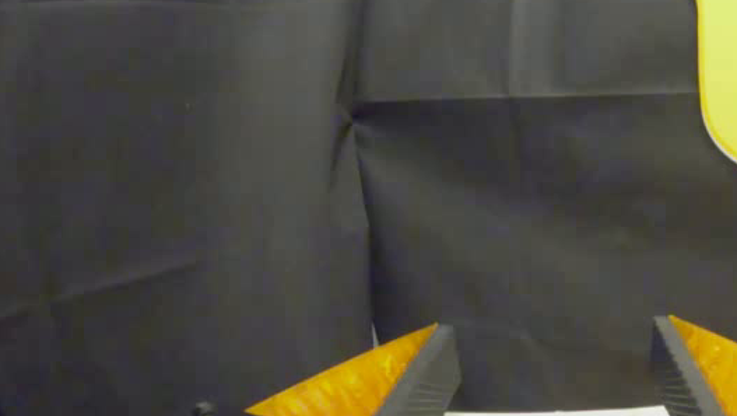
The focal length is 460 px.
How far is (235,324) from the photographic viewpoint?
679mm

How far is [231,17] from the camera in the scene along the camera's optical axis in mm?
618

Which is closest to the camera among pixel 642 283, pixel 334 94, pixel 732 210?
pixel 732 210

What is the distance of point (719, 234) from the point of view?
0.427 metres

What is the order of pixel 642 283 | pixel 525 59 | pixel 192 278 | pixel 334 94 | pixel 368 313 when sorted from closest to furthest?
pixel 642 283, pixel 525 59, pixel 192 278, pixel 334 94, pixel 368 313

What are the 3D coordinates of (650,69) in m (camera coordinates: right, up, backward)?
(0.339, 0.192, -0.440)

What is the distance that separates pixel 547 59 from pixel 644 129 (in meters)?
0.176

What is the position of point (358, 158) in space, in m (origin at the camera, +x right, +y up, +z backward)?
(-0.018, 0.096, -0.797)

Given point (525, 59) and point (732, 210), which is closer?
point (732, 210)

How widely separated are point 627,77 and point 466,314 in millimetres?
496

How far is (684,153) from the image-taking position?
1.433 ft

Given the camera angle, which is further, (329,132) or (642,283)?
(329,132)

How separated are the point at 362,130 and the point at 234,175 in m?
0.255

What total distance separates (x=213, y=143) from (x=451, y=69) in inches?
15.30

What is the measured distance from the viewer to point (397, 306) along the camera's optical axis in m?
0.827

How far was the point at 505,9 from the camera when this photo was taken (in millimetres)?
573

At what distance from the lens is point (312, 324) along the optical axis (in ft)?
2.502

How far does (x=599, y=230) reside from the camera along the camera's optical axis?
54.2 centimetres

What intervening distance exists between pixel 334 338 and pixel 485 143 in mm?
475

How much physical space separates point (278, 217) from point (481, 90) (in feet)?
1.280

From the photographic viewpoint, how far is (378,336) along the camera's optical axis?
2.926 feet

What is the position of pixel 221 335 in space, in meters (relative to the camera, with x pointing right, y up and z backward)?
(-0.251, -0.228, -0.663)

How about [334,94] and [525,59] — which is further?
[334,94]
